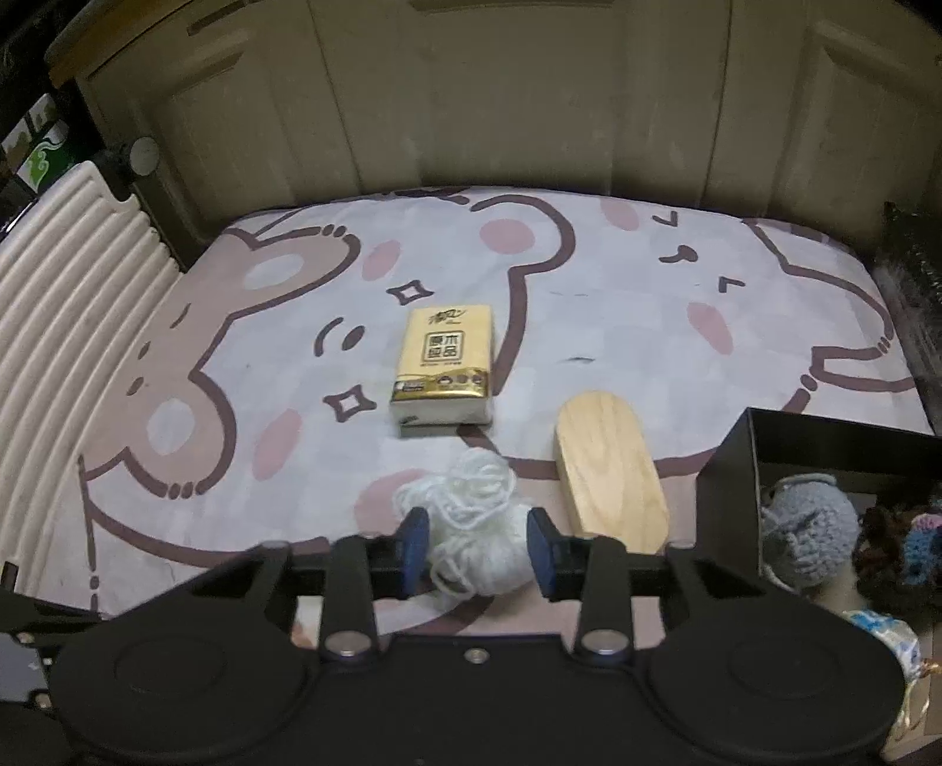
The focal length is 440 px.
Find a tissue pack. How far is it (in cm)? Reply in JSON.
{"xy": [443, 372], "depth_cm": 25.0}
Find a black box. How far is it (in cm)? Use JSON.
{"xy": [727, 495], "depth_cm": 18.3}
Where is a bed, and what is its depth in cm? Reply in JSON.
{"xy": [648, 307], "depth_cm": 29.5}
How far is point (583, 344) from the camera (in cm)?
28.3
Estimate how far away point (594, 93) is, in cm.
29.1
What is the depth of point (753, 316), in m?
0.284
